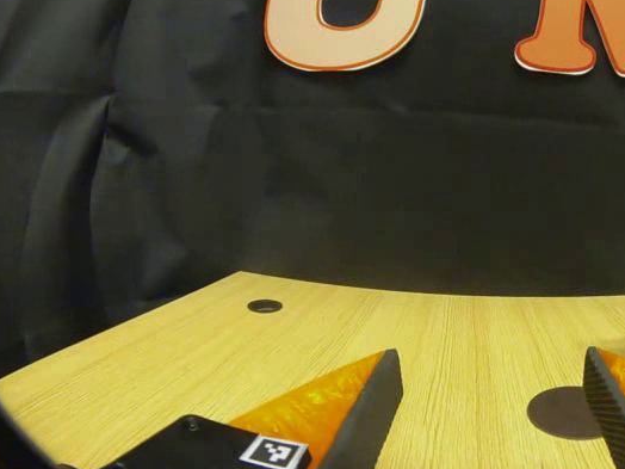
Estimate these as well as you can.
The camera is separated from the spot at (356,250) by 61.7 centimetres.
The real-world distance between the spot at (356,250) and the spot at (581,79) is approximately 45.8 centimetres.
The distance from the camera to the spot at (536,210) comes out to 48.5 centimetres.
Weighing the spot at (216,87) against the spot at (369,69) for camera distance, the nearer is the spot at (369,69).
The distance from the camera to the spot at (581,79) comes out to 38.6 centimetres.
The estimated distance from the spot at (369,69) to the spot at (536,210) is 34.5 centimetres.
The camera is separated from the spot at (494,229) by 51.9 centimetres.
